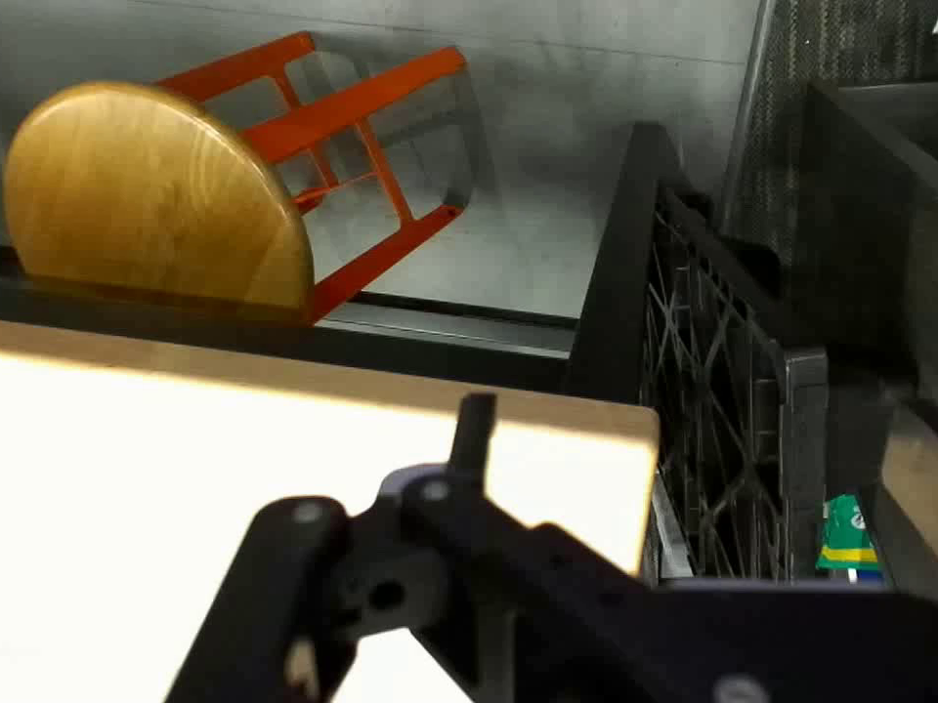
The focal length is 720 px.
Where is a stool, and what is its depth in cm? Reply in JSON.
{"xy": [154, 213], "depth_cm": 73.3}
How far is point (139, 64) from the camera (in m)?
1.365
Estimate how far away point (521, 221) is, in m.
1.389
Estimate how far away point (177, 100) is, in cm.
68.9
